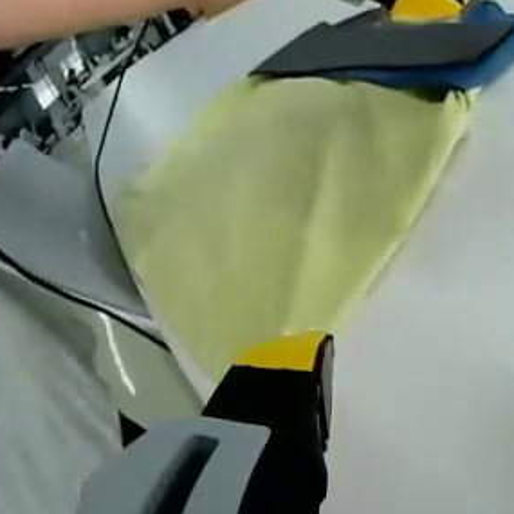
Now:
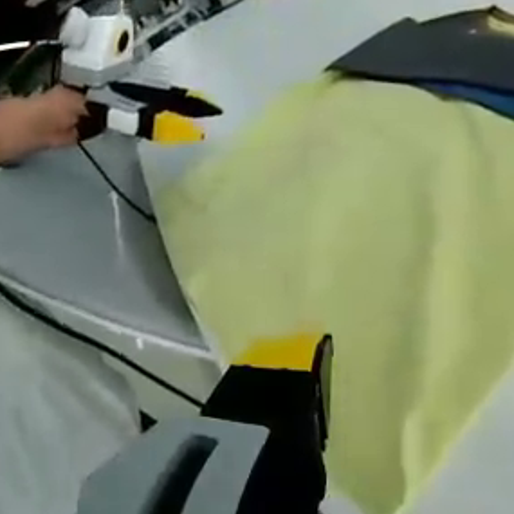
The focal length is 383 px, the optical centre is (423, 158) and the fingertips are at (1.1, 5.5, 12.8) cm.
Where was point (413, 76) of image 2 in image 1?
[317, 68]
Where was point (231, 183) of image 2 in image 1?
[169, 176]
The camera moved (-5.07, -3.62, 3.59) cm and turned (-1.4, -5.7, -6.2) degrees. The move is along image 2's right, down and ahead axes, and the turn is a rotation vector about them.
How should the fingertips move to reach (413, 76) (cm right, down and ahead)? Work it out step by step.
Same point in image 1: (317, 68)
Lens distortion: too large to triangulate
Depth by eye ~ 35.4 cm
Right of the camera = (x - centre x) * depth / focal length = (413 - 423) * 35.4 / 383 = -0.9 cm
Down from the camera = (y - centre y) * depth / focal length = (76 - 158) * 35.4 / 383 = -7.6 cm
From the fingertips = (right, down, depth) - fingertips = (-0.9, -7.6, 35.4) - (1.1, 5.5, 12.8) = (-2.0, -13.1, 22.6) cm
Between the fingers? no
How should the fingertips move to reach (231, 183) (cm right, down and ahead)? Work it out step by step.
Same point in image 1: (169, 176)
Lens distortion: too large to triangulate
Depth by eye ~ 30.6 cm
Right of the camera ~ -16.8 cm
Down from the camera ~ 2.1 cm
From the fingertips = (right, down, depth) - fingertips = (-16.8, 2.1, 30.6) - (1.1, 5.5, 12.8) = (-17.9, -3.4, 17.8) cm
Between the fingers? no
